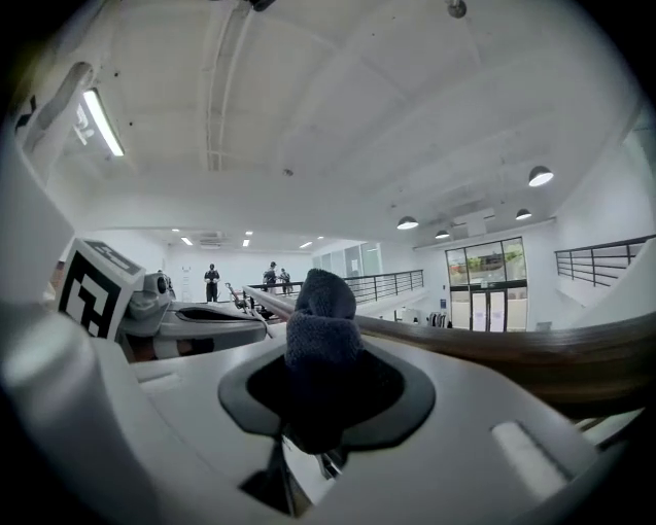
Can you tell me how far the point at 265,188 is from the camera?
2.954 m

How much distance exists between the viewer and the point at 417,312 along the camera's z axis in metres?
6.986

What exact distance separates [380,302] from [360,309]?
88.3cm

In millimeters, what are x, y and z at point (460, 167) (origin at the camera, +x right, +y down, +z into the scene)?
(3213, -2305, 2692)

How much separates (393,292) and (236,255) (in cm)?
752.2

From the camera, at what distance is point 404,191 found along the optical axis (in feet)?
13.033

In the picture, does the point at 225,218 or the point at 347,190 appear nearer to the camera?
the point at 225,218

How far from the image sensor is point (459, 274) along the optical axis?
5632 mm

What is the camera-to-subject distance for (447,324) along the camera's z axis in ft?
18.523

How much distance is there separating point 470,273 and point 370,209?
526.4 centimetres

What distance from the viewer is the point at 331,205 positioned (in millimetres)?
3883

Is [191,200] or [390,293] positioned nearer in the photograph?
[191,200]

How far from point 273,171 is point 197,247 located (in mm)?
6396

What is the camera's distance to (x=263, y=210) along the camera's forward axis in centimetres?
304.6

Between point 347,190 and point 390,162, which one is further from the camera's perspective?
point 347,190

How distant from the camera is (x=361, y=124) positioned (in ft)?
6.816

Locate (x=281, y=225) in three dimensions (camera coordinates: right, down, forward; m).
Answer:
(-1.031, -0.811, 3.331)
